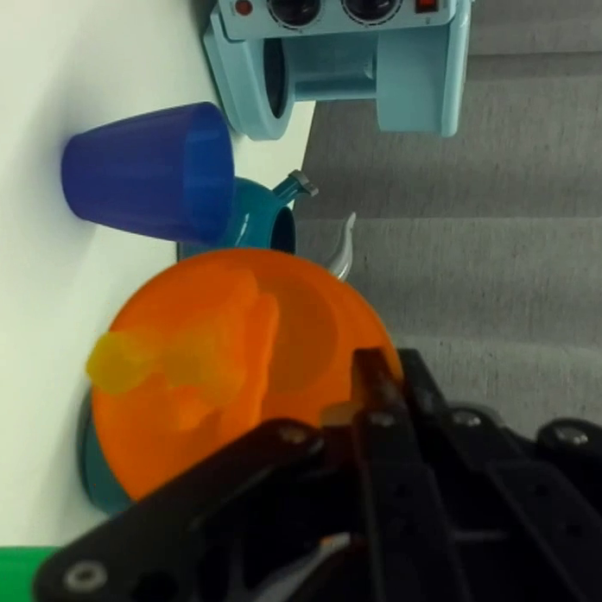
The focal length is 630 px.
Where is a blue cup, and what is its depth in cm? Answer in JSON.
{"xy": [148, 167], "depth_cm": 32.6}
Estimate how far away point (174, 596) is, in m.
0.087
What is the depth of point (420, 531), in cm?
8.8
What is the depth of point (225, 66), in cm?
53.2
